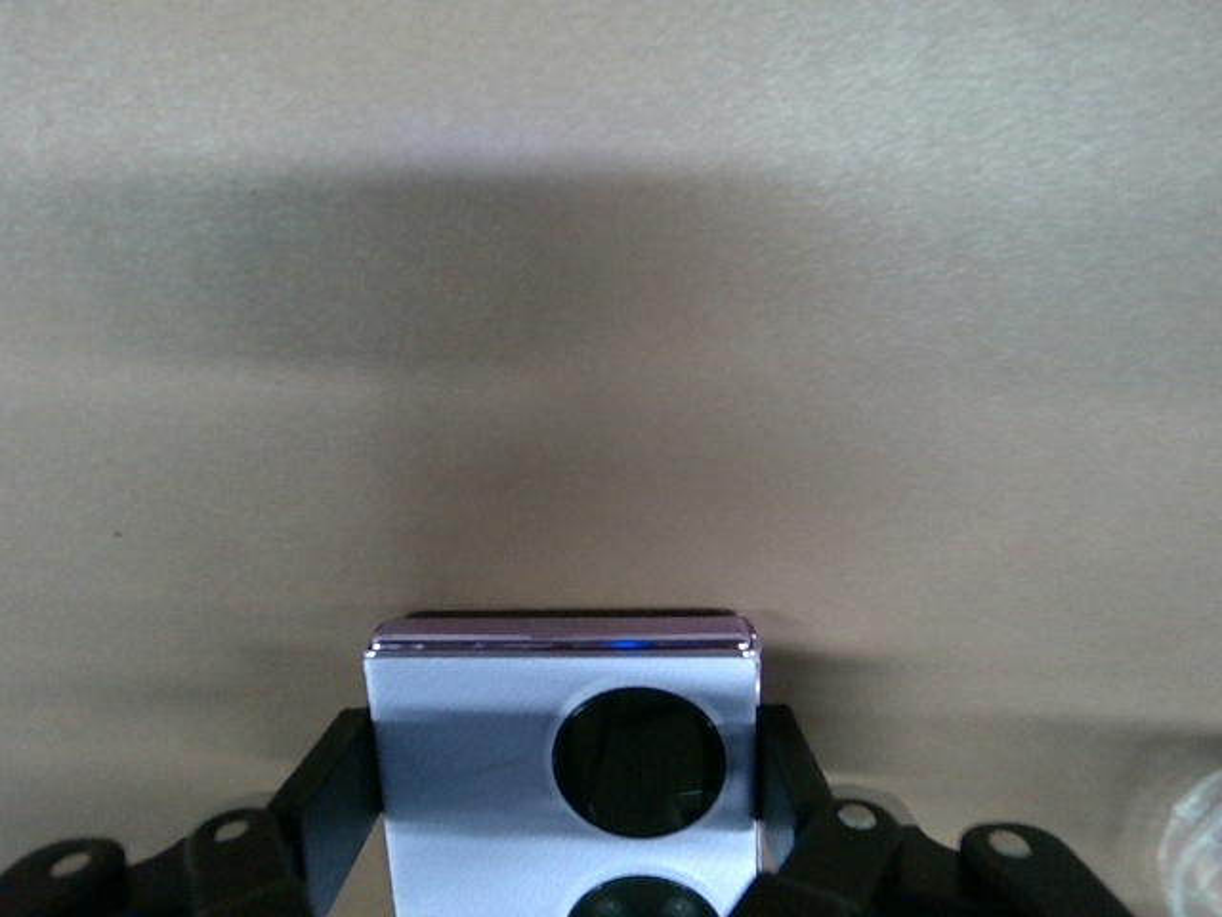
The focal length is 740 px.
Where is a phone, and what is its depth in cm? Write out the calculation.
Position in the image: (566, 753)
Opposite edges: (380, 763), (753, 763)
Span in pixels = 753 - 380 = 373 px
Physical span ≈ 6.9 cm
Distance = focal length · physical span / span in pixels = 740 · 6.9 / 373 = 13.7 cm
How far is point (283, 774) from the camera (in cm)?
16.8
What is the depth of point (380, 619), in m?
0.152
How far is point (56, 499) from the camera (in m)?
0.149
